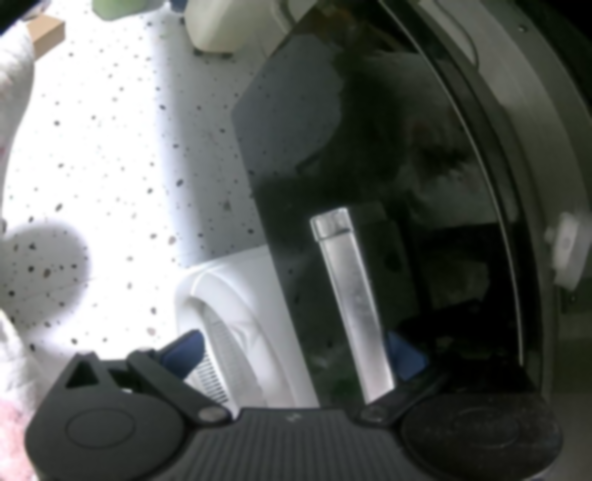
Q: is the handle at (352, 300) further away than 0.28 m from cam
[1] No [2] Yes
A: 1
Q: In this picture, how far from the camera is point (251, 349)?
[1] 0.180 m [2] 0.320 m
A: 2
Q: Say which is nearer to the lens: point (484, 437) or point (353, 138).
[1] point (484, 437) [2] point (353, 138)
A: 1
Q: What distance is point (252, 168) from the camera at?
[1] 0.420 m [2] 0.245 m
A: 2
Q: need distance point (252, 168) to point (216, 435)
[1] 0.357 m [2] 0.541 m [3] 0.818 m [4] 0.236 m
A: 4
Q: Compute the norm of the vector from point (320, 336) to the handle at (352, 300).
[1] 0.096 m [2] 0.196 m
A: 1
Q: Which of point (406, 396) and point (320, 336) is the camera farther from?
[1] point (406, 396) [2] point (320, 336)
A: 2
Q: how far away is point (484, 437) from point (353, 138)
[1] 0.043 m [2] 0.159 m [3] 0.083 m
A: 2
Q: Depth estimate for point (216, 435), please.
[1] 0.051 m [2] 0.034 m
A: 1
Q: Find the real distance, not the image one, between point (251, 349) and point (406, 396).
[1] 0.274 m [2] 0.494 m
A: 1
